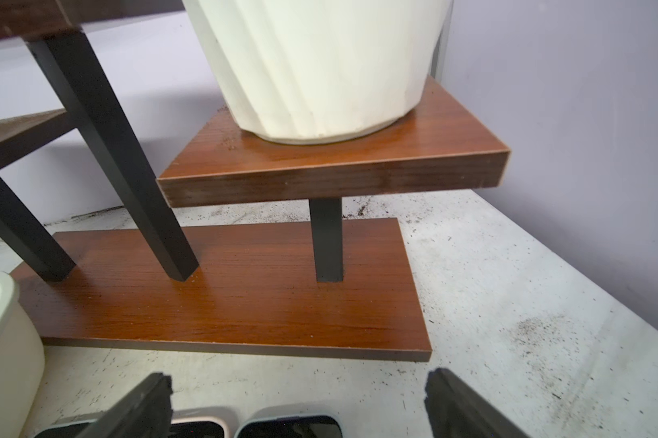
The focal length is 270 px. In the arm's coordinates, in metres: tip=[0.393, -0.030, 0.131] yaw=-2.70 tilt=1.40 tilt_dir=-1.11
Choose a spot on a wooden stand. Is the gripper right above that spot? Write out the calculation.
Wooden stand: pixel (240, 304)
Where the gripper would land: below the image
Gap right in the image ≈ -0.067 m
Gap up in the image ≈ 0.118 m
Image right, in the arm's axes = (cos(yaw), sin(yaw)) = (cos(-2.70), sin(-2.70)) = (-0.904, -0.427)
Image up, in the arm's axes = (-sin(yaw), cos(yaw)) = (0.427, -0.904)
Move = gap right × image right + gap up × image up = -0.067 × (-0.904, -0.427) + 0.118 × (0.427, -0.904) = (0.111, -0.078) m
Target = tip + move = (0.393, -0.030) + (0.111, -0.078) = (0.504, -0.108) m
Distance to move = √(0.111² + (-0.078)²) = 0.136 m
Lined up (within 0.02 m)? 0.136 ≥ 0.02, so no
